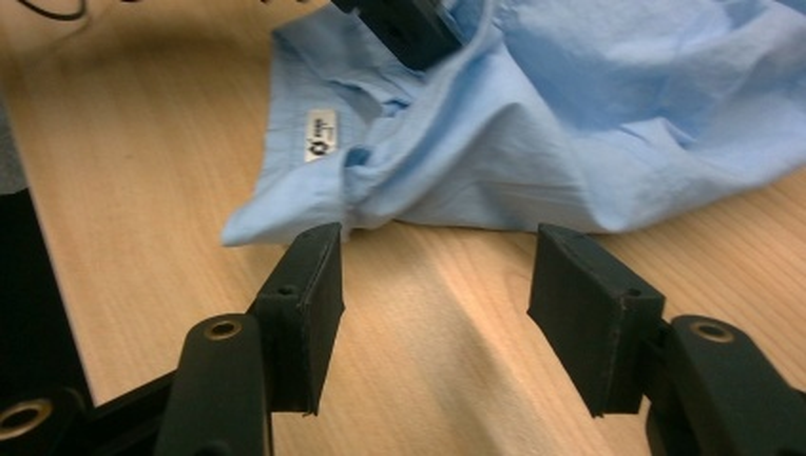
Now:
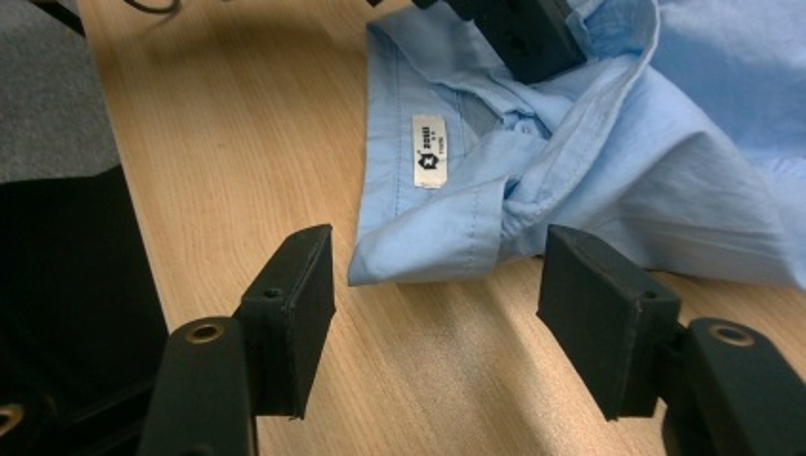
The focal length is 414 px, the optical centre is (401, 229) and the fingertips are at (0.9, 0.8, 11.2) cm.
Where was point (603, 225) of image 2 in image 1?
[462, 190]
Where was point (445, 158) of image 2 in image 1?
[334, 145]
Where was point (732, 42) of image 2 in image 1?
[566, 39]
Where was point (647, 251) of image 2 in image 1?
[503, 212]
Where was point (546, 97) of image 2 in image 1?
[422, 87]
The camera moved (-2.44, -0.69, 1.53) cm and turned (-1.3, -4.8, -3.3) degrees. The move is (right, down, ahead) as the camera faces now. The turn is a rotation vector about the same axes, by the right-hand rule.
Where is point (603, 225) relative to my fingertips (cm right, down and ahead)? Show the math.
In image 1: (462, 190)
Lens distortion: small
With the camera's turn undone = (462, 190) rotated by (1.3, 4.8, 3.3) degrees = (501, 184)
Parallax in x = 501 − 603 = -102 px
Pixels from centre = 501 − 401 = 100 px
Depth = (focal length × move right − pixels from centre × move ahead) / parallax = (414 × (-2.44) − 100 × 1.53) / (-102) = (-1010.16 − 153) / (-102) = -1163.16 / (-102) = 11.4 cm
Right of the camera = (x − centre x) × depth / focal length = (603 − 401) × 11.4 / 414 = 5.6 cm
Down from the camera = (y − centre y) × depth / focal length = (225 − 229) × 11.4 / 414 = -0.1 cm
From the fingertips = (right, down, depth) − fingertips = (5.6, -0.1, 11.4) − (0.9, 0.8, 11.2) = (4.7, -0.9, 0.2) cm
Would closing now pinch that exact spot? maybe
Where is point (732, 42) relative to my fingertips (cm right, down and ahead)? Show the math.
In image 1: (566, 39)
Lens distortion: small
With the camera's turn undone = (566, 39) rotated by (1.3, 4.8, 3.3) degrees = (621, 31)
Parallax in x = 621 − 732 = -111 px
Pixels from centre = 621 − 401 = 220 px
Depth = (focal length × move right − pixels from centre × move ahead) / parallax = (414 × (-2.44) − 220 × 1.53) / (-111) = (-1010.16 − 336.6) / (-111) = -1346.76 / (-111) = 12.1 cm
Right of the camera ≈ 9.8 cm
Down from the camera ≈ -5.6 cm
From the fingertips = (right, down, depth) − fingertips = (9.8, -5.6, 12.1) − (0.9, 0.8, 11.2) = (8.9, -6.4, 0.9) cm
Would closing now pinch that exact spot? no
